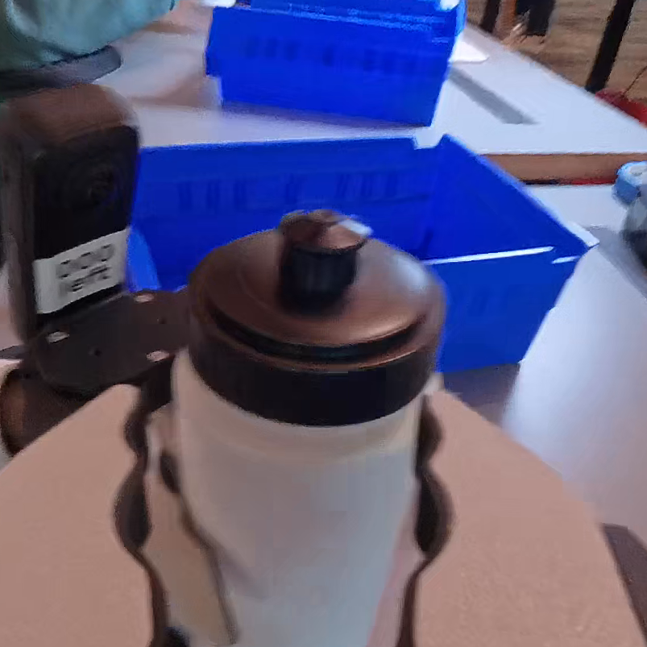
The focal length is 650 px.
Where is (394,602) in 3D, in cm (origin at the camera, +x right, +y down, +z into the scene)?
(3.6, 14.8, 32.1)

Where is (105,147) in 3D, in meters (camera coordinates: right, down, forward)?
(-0.070, -0.053, 0.215)

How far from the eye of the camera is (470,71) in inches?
43.05

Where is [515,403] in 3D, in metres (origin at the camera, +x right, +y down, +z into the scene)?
(0.135, 0.062, 0.470)

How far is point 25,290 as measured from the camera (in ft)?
0.783

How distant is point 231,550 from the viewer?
0.549ft

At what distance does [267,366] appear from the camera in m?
0.139

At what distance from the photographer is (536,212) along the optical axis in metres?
0.501

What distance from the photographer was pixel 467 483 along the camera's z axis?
0.322ft

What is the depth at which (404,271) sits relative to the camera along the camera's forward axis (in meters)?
0.165

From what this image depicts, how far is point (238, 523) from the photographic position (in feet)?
0.531

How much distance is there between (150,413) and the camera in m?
0.241
